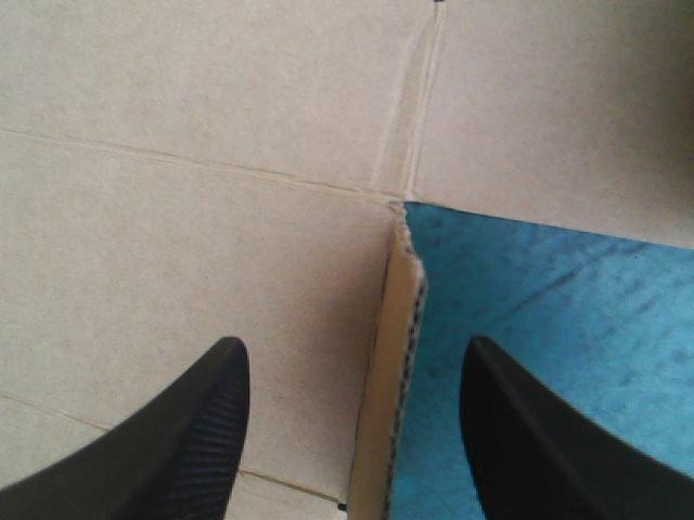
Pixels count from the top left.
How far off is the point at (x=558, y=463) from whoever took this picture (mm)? 73 mm
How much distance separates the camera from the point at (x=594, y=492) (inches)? 2.6 in
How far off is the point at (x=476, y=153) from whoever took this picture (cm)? 16.1 cm
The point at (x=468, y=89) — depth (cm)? 16.1 cm
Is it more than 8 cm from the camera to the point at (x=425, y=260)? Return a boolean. true
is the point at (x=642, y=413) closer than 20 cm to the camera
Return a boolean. true
